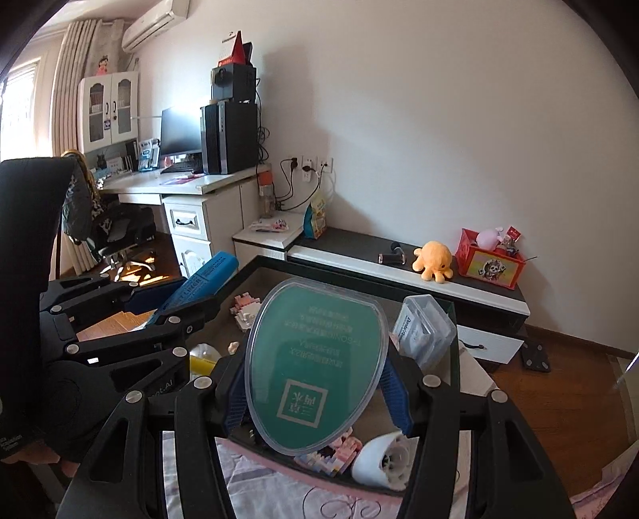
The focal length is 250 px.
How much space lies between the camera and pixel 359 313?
92mm

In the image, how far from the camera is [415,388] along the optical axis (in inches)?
2.80

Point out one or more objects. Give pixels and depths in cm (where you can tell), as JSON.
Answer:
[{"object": "patterned cover", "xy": [319, 503]}, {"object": "clear plastic box", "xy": [425, 331]}, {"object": "green insert", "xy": [315, 359], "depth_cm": 8.4}]

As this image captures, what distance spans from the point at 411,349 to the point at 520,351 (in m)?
1.492

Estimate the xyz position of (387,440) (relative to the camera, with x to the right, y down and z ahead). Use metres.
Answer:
(0.056, 0.127, 0.151)

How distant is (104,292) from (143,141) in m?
2.302

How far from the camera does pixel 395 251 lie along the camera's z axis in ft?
3.598

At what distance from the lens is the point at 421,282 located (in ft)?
3.095

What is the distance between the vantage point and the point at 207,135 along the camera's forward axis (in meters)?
0.964

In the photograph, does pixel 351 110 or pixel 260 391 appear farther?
pixel 351 110

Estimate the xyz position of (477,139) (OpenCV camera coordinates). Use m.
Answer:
(0.776, -0.638, 0.853)

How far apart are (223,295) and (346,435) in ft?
0.696

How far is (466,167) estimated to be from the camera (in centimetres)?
94.4

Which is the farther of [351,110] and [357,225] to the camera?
[357,225]

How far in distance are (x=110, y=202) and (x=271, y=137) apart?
121.8 centimetres

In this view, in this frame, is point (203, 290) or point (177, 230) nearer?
point (203, 290)

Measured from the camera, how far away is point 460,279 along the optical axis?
0.972 meters

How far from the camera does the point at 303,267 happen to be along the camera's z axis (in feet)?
1.095
